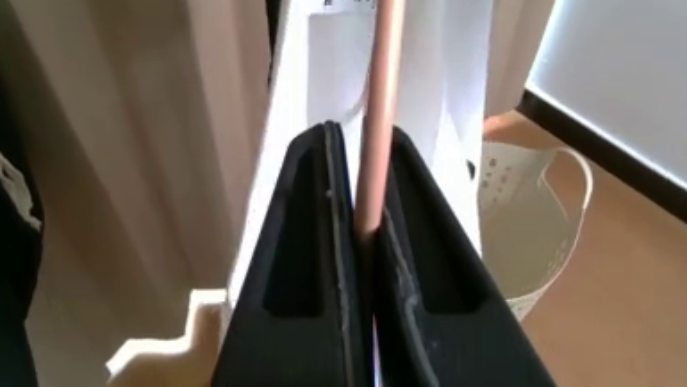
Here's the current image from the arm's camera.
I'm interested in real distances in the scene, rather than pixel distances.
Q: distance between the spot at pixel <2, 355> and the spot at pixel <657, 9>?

109.5 centimetres.

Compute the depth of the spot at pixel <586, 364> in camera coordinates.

119.8 centimetres.

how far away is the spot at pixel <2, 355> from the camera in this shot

41.5 centimetres.

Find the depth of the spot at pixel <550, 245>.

95.8 centimetres.

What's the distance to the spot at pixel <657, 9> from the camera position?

102.5 centimetres.

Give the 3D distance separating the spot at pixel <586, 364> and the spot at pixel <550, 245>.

38.3 centimetres.

